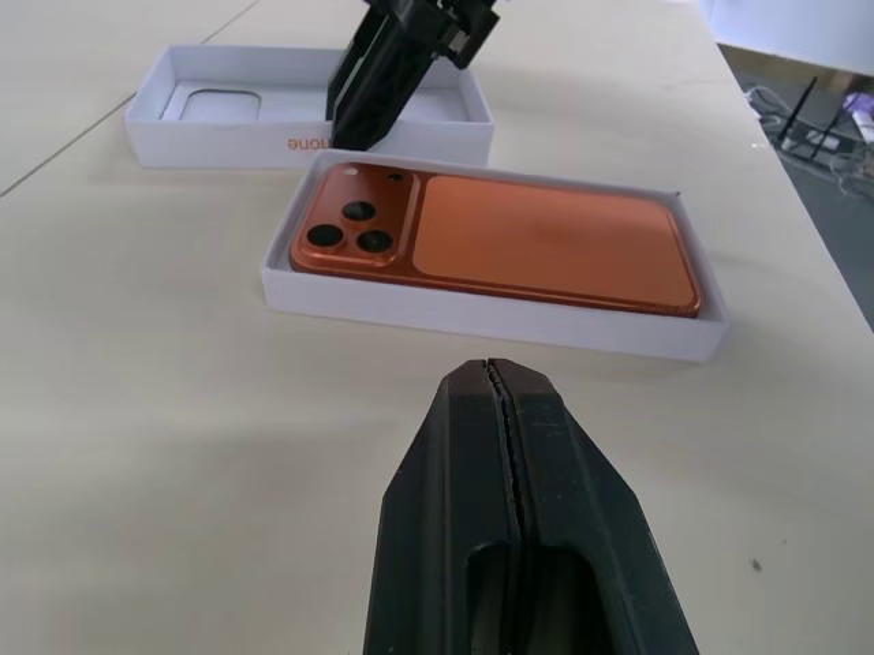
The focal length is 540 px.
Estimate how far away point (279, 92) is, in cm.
29.2
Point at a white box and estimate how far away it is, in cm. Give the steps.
Pixel: (672, 337)
Edge pixels: (280, 226), (716, 282)
Apparent size = sqrt((716 - 280)**2 + (282 - 226)**2) = 440 px
Physical size ~ 16.0 cm
Depth = focal length * physical size / apparent size = 540 * 16.0 / 440 = 19.6 cm
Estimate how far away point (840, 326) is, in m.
0.209
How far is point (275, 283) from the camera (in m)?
0.180
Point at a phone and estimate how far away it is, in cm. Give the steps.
Pixel: (380, 224)
Edge pixels: (306, 215), (687, 260)
Apparent size = sqrt((687 - 306)**2 + (260 - 215)**2) = 384 px
Physical size ~ 14.4 cm
Depth = focal length * physical size / apparent size = 540 * 14.4 / 384 = 20.2 cm
